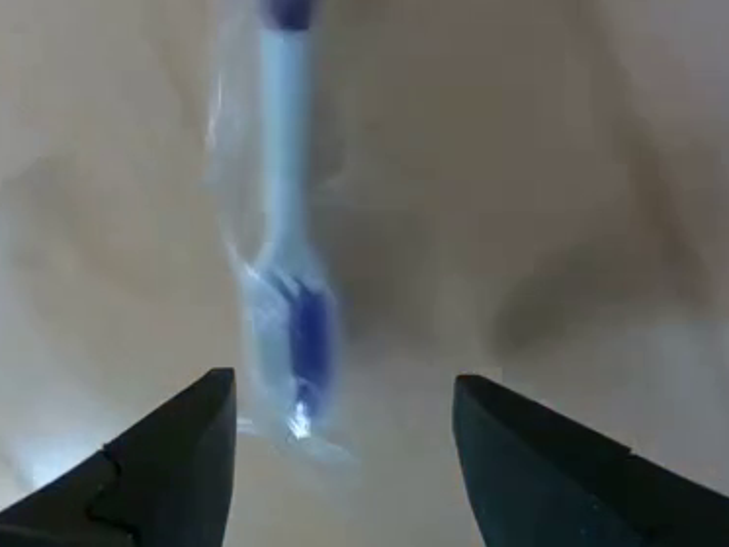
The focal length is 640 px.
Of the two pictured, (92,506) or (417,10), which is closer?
(92,506)

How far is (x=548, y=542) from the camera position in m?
0.078

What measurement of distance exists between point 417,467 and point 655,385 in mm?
46

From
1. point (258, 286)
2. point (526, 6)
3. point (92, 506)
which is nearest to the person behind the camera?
point (92, 506)

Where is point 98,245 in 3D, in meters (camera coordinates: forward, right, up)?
(0.115, -0.050, 0.005)

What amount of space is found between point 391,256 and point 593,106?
38 mm

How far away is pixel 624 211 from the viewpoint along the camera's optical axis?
0.103 meters

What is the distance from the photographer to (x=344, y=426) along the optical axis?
0.410ft

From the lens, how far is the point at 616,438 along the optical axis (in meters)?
0.119

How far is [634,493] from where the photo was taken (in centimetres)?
6.8

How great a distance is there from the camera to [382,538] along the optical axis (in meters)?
0.136

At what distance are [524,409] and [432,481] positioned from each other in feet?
0.140

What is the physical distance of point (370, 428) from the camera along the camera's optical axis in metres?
0.125

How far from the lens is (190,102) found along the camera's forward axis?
102 millimetres

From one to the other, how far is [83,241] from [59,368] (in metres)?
0.031

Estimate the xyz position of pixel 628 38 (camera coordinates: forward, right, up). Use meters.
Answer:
(0.093, 0.036, 0.033)

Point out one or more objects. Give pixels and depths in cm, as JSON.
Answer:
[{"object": "blue-and-white wrapped toothbrush", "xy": [288, 223], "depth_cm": 10.7}]
